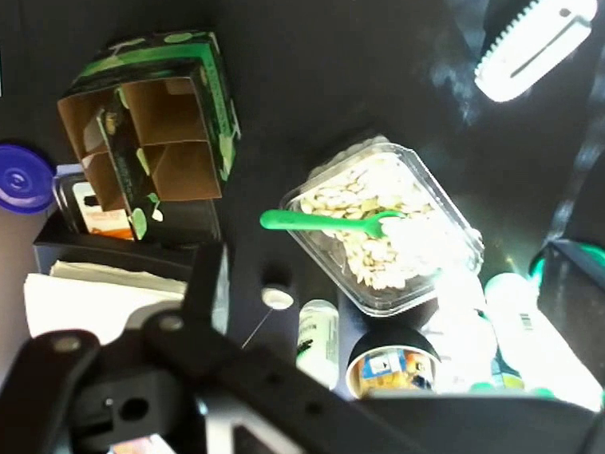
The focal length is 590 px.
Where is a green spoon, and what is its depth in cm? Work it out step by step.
Position in the image: (373, 224)
Endpoints: (260, 223), (382, 224)
Size in pixels = √((382 − 260)² + (224 − 223)²) = 122 px
Physical size ≈ 12.4 cm
Distance from the camera = focal length × physical size ÷ size in pixels = 590 × 12.4 ÷ 122 = 60.0 cm
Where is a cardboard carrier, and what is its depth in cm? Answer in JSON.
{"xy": [162, 119], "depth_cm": 48.1}
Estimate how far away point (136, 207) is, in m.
0.449
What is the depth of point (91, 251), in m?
0.639
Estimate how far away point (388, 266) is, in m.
0.602
